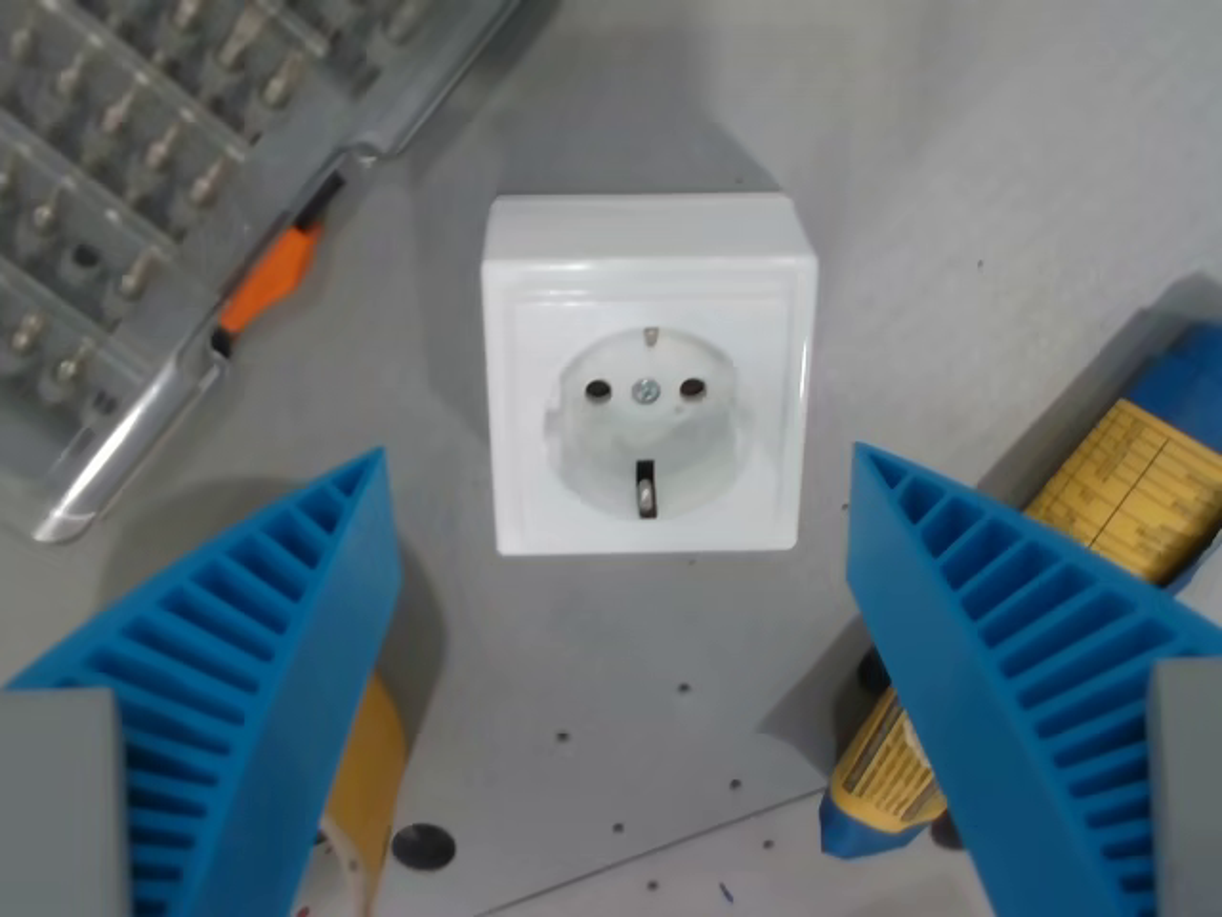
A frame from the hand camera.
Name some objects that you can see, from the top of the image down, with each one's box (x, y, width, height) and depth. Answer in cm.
1. white power socket: [483, 195, 334, 359]; 22.8 cm
2. yellow tape roll: [290, 676, 119, 241]; 30.5 cm

